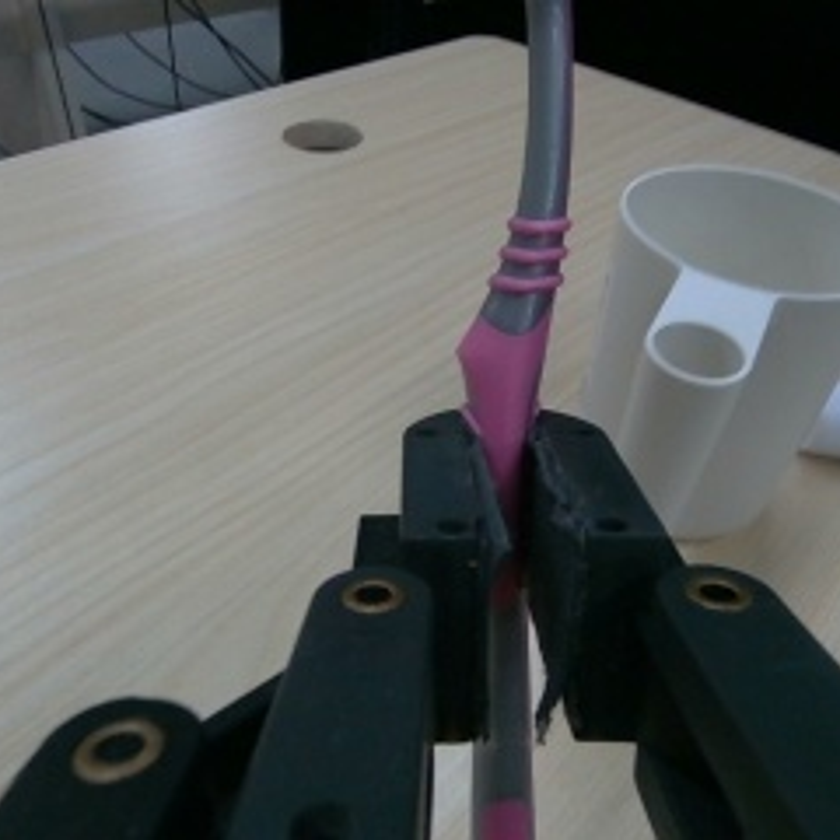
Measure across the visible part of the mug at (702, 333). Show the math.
Actual span ≈ 7.0 cm
Edge pixels: (610, 279), (824, 405)
Span in pixels = √((824 - 610)² + (405 - 279)²) = 248 px
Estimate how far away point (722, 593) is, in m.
0.069
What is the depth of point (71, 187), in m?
0.395
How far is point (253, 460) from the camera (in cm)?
26.1
